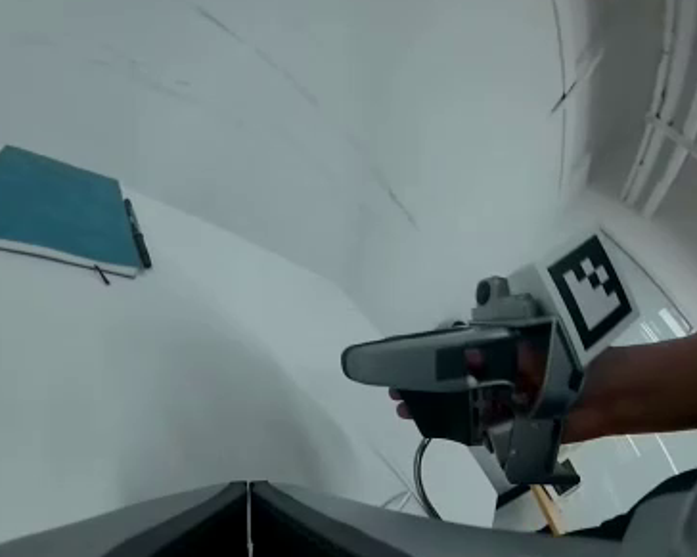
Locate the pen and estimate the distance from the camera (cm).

134,232, 23.4 cm

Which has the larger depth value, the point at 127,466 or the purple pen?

not in frame

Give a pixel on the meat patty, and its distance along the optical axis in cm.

not in view

